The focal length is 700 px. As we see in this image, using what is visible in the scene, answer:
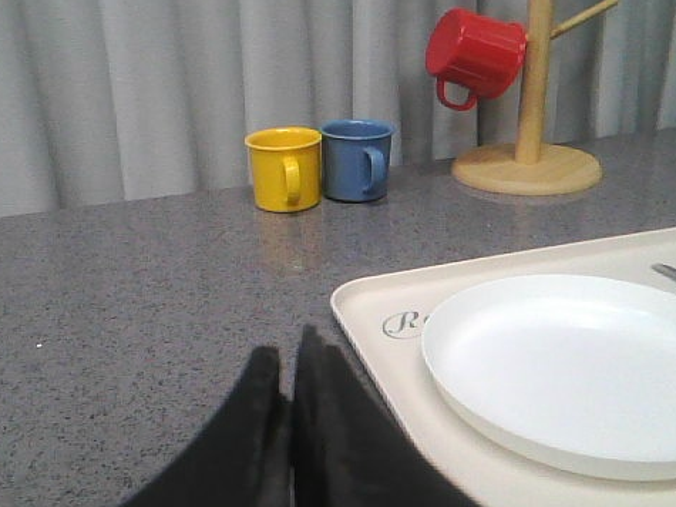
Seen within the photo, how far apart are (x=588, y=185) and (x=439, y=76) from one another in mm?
188

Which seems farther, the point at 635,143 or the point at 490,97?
the point at 635,143

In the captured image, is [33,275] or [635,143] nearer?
[33,275]

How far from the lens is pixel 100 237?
0.648m

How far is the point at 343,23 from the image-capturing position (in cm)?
75.1

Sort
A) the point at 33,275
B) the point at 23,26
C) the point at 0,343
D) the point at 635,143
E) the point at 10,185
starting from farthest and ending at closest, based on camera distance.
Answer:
1. the point at 635,143
2. the point at 10,185
3. the point at 23,26
4. the point at 33,275
5. the point at 0,343

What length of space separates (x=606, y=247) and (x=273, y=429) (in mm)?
519

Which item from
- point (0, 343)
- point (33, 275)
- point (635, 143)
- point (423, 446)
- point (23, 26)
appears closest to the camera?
point (423, 446)

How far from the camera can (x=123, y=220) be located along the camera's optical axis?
0.685m

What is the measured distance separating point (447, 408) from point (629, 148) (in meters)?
0.562

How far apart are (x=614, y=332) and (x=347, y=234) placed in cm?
25.3

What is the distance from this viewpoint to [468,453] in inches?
14.15

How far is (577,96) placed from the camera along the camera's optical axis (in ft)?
2.827

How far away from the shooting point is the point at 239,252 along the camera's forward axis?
0.603 metres

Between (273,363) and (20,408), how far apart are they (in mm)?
348

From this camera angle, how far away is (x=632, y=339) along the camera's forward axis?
446mm

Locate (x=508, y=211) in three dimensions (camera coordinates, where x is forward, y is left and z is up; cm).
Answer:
(67.0, -16.1, 4.0)

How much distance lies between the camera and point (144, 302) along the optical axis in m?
0.522

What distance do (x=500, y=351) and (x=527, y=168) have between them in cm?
35.2

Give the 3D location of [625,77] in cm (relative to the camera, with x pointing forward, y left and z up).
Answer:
(86.0, -34.4, 21.2)

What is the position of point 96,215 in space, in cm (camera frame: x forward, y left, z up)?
(70.0, 24.7, 3.8)

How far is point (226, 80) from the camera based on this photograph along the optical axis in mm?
735

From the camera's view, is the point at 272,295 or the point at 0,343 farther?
the point at 272,295
